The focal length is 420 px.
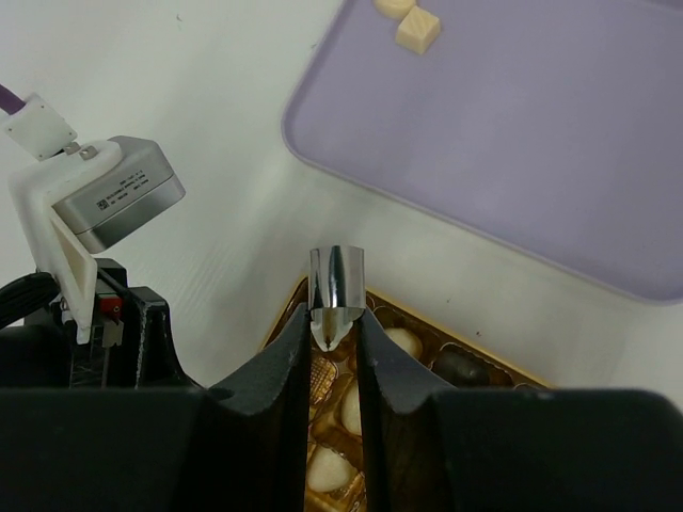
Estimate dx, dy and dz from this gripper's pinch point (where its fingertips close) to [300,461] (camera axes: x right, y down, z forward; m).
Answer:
(-0.008, 0.031, -0.044)

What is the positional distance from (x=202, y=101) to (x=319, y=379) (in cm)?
24.6

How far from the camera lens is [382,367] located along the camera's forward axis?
0.302 feet

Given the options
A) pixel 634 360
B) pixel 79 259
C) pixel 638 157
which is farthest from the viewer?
pixel 638 157

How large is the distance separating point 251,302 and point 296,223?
67mm

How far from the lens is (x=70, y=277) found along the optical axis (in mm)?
144

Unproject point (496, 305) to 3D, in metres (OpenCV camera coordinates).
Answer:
(0.106, 0.033, 0.281)

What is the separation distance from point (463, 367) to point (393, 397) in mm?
181

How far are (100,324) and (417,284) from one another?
0.652 ft

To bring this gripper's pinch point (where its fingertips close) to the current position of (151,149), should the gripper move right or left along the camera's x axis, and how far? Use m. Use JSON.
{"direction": "left", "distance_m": 0.068}

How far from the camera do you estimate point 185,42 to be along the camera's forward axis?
1.189ft

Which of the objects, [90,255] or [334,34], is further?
[334,34]

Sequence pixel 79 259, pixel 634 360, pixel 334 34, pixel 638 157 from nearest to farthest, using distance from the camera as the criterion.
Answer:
pixel 79 259, pixel 634 360, pixel 638 157, pixel 334 34

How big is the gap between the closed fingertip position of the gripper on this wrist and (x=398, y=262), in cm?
15.5

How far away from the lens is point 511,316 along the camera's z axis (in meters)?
0.278

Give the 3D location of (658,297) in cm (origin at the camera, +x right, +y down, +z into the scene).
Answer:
(20.5, 2.6, 26.5)

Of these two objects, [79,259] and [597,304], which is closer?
[79,259]

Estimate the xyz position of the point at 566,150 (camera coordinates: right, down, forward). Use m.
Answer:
(0.160, -0.075, 0.293)

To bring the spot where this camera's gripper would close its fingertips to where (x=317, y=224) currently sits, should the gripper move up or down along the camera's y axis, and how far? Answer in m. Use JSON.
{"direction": "up", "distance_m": 0.045}

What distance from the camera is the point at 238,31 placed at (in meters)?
0.356

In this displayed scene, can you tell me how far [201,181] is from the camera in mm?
332

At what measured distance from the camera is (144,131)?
13.77 inches

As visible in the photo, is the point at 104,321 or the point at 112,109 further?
the point at 112,109

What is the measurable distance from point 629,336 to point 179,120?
369 mm

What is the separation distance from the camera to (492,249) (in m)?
0.289

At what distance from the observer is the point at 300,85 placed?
0.330 m

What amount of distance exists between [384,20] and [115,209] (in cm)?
28.1
